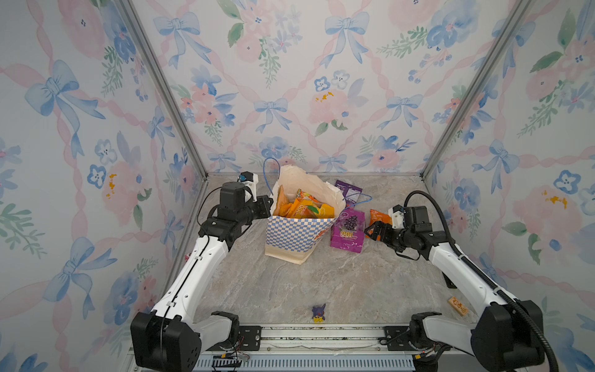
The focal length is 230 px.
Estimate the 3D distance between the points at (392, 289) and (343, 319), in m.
0.219
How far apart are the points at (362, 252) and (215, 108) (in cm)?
86.3
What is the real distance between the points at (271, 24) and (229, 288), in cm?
93.1
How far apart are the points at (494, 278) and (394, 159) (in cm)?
64.8
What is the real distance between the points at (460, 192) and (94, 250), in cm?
129.6
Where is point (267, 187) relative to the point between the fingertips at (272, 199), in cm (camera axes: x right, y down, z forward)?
-1.3, -4.3, -1.1
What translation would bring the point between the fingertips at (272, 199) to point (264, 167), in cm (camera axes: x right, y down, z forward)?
-2.1, -10.5, -4.3
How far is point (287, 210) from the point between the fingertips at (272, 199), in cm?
16.5
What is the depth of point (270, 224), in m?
0.757
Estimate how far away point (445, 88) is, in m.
0.919
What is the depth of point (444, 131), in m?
1.059
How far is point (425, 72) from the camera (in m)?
0.878
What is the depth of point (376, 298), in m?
0.838
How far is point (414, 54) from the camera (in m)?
0.829
